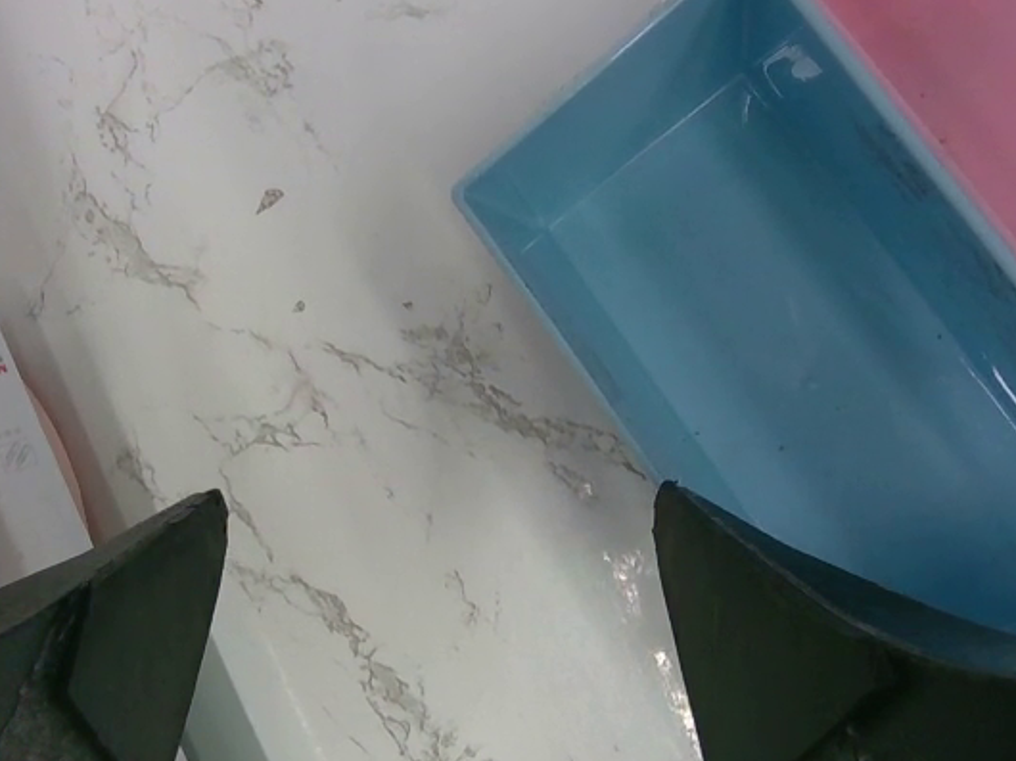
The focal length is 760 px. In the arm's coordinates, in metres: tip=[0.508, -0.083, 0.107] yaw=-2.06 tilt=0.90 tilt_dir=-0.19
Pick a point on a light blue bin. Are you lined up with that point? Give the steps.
Light blue bin: pixel (790, 309)
Where the gripper would land, going straight down: (541, 463)
Offset right in the picture ~ 0.070 m
Offset up in the picture ~ 0.045 m
Picture right, in the arm's axes = (cos(yaw), sin(yaw)) = (cos(-2.06), sin(-2.06)) = (-0.470, -0.883)
Picture up, in the arm's axes = (-sin(yaw), cos(yaw)) = (0.883, -0.470)
Move = offset right * picture right + offset up * picture up = 0.070 * (-0.470, -0.883) + 0.045 * (0.883, -0.470) = (0.007, -0.083) m
Goal = tip + move = (0.508, -0.083) + (0.007, -0.083) = (0.515, -0.166) m
Length of the move = sqrt(0.007**2 + (-0.083)**2) = 0.083 m
Lined up (within 0.02 m)? 0.083 >= 0.02, so no
